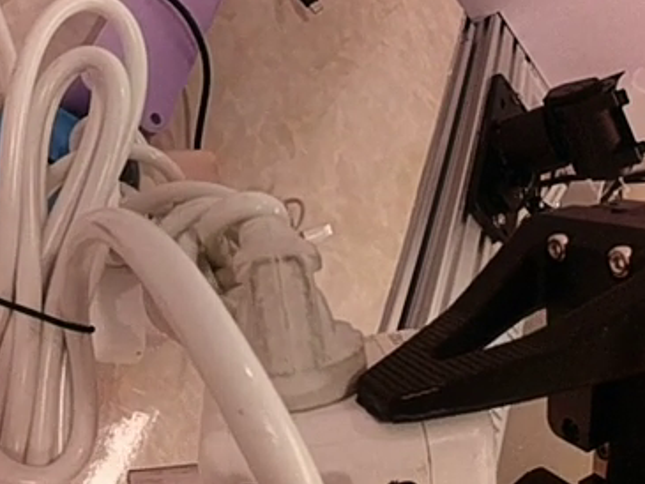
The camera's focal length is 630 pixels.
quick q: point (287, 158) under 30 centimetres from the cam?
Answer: No.
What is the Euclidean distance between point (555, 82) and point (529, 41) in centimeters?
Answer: Approx. 7.2 centimetres.
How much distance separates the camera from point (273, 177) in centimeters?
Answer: Approx. 37.0 centimetres.
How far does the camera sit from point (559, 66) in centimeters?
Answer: Approx. 73.9 centimetres.
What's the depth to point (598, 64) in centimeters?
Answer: Approx. 71.6 centimetres.
